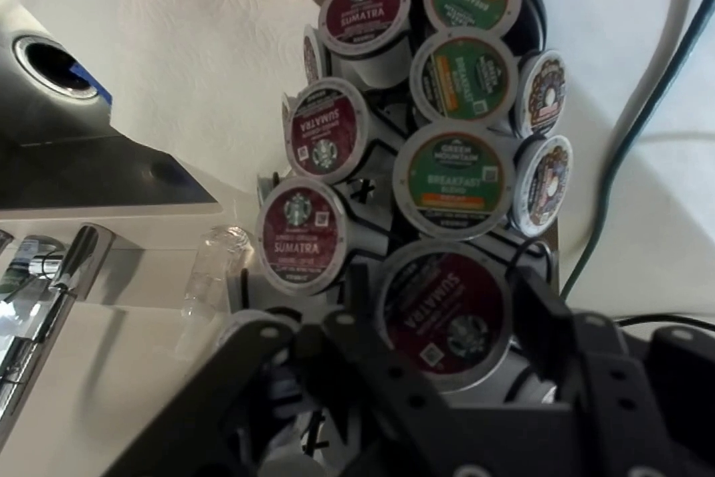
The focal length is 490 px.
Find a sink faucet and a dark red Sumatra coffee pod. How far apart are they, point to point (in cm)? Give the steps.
Sink faucet: pixel (30, 361), depth ≈ 52.8 cm
Dark red Sumatra coffee pod: pixel (445, 311), depth ≈ 16.6 cm
Offset in the image plane ≈ 38.9 cm
Depth offset = 52.8 − 16.6 = 36.2 cm
Straight-line distance = √(offset in the image plane² + depth offset²) = √(38.9² + 36.2²) = 53.1 cm
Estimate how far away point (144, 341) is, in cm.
77.8
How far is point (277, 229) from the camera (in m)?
0.20
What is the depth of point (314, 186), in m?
0.19
